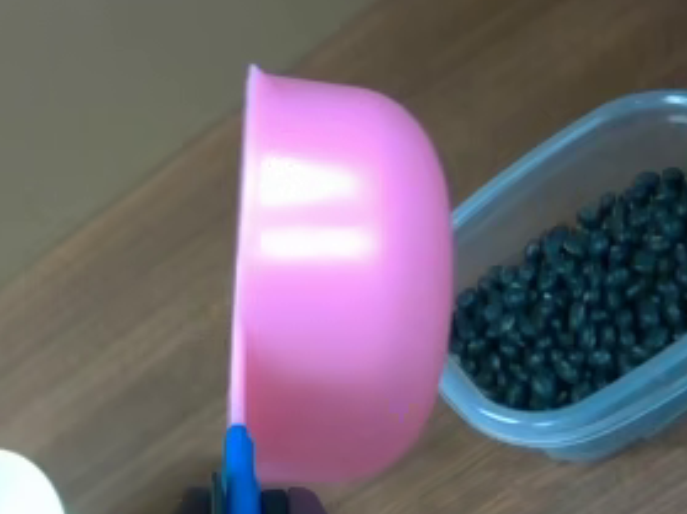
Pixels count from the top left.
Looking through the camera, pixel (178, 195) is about 588 mm away.
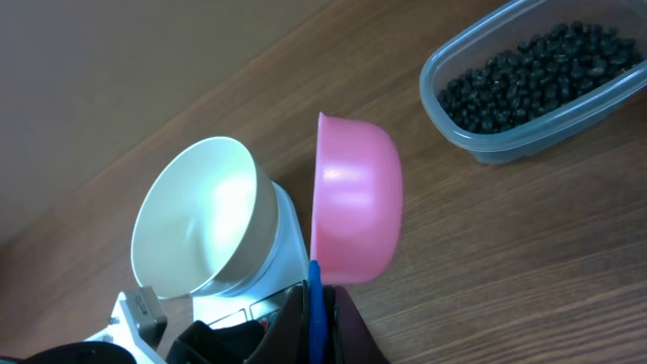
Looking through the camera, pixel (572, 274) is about 242 mm away.
